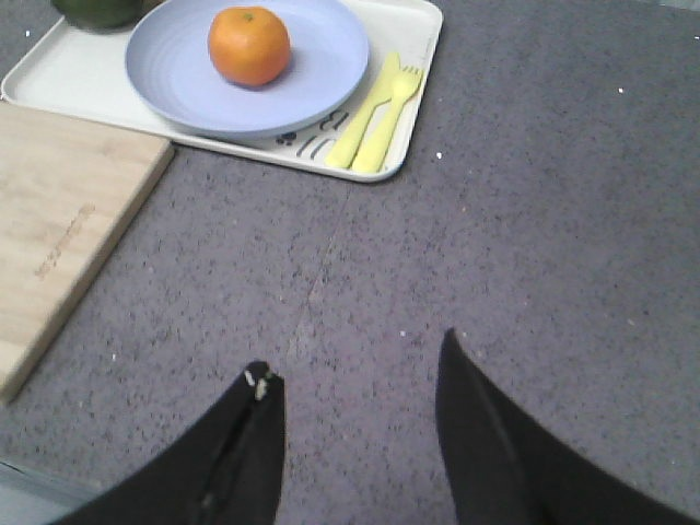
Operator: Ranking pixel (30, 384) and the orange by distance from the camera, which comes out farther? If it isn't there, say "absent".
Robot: The orange.
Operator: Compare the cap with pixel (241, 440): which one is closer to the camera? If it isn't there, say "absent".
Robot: absent
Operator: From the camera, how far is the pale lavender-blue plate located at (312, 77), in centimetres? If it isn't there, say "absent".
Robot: 52.8 cm.
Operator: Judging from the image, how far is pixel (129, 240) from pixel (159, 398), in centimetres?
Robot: 13.4 cm.
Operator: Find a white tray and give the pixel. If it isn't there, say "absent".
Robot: (421, 66)
